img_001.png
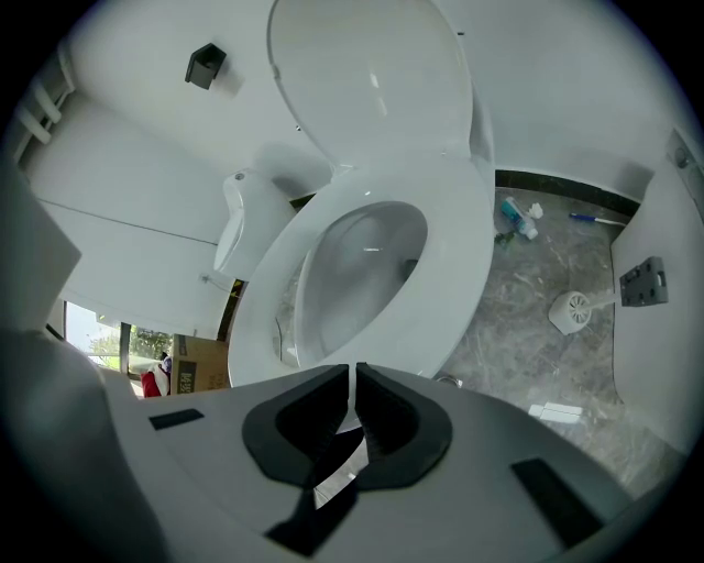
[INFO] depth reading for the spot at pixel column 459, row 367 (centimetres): 44
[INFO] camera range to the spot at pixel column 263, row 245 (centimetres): 89
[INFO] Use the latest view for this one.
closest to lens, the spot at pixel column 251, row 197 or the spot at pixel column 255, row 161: spot at pixel column 251, row 197
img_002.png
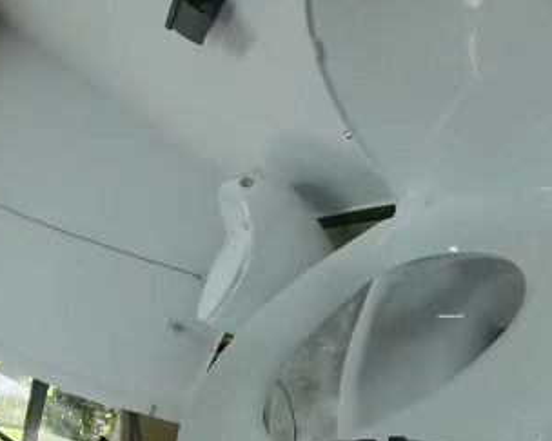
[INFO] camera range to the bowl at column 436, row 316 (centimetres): 37
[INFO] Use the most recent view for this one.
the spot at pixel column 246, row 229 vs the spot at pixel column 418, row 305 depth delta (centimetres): 80
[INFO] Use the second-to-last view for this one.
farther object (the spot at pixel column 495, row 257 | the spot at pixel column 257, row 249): spot at pixel column 257, row 249
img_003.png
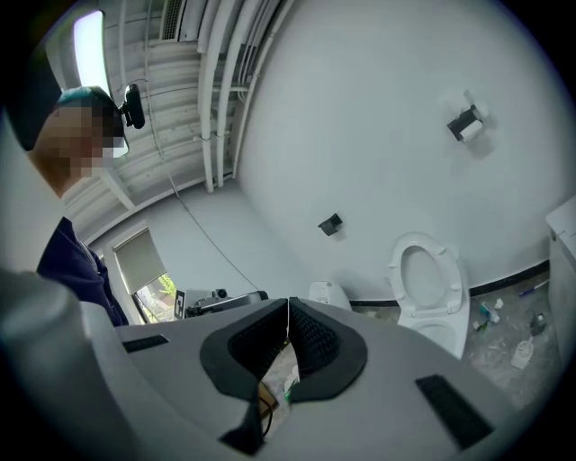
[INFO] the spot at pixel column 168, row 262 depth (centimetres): 135
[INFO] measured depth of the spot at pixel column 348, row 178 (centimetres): 88
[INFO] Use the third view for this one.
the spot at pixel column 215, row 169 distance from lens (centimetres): 169
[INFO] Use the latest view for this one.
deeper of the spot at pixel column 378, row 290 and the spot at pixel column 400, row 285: spot at pixel column 378, row 290
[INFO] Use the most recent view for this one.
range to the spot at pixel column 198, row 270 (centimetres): 148
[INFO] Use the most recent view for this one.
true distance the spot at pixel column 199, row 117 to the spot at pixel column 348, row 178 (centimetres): 176
